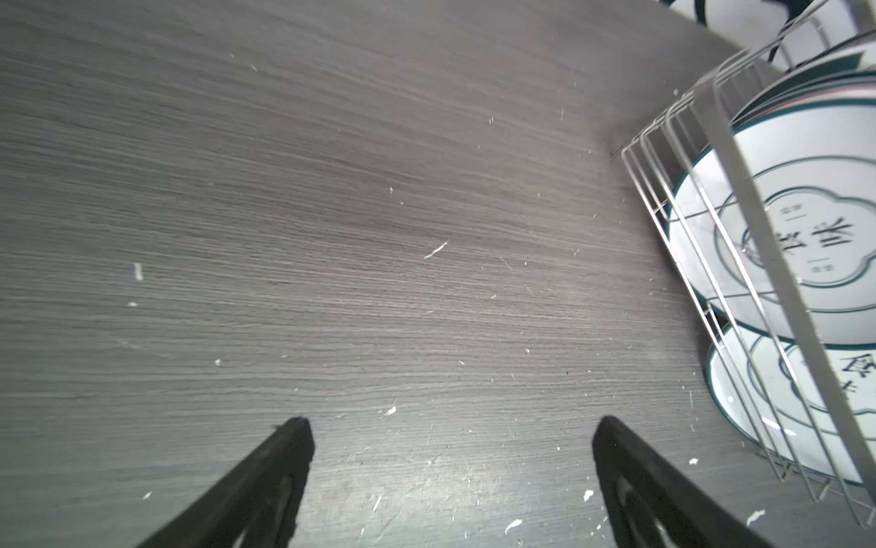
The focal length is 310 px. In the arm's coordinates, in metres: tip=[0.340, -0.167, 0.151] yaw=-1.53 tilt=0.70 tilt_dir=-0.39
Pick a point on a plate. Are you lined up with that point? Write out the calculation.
Plate: pixel (807, 147)
Where the gripper would land, going straight down: (382, 367)
Gap right in the image ≈ 0.316 m
Gap up in the image ≈ 0.158 m
Image right, in the arm's axes = (cos(yaw), sin(yaw)) = (cos(-1.53), sin(-1.53)) = (0.041, -0.999)
Image up, in the arm's axes = (-sin(yaw), cos(yaw)) = (0.999, 0.041)
Move = gap right × image right + gap up × image up = 0.316 × (0.041, -0.999) + 0.158 × (0.999, 0.041) = (0.171, -0.309) m
Goal = tip + move = (0.340, -0.167) + (0.171, -0.309) = (0.511, -0.476) m
Length of the move = √(0.171² + (-0.309)²) = 0.353 m
Lined up (within 0.02 m)? 0.353 ≥ 0.02, so no
